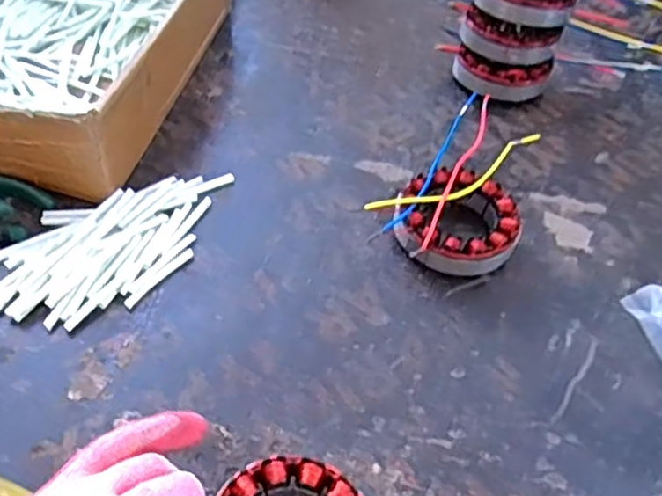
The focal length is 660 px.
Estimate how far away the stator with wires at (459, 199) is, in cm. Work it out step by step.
Endpoints: (408, 256), (541, 134)
True size ~ 14.0 cm
Size in pixels = sqrt((541 - 408)**2 + (256 - 134)**2) = 180 px
Distance from the camera = focal length * true size / size in pixels = 660 * 14.0 / 180 = 51.3 cm
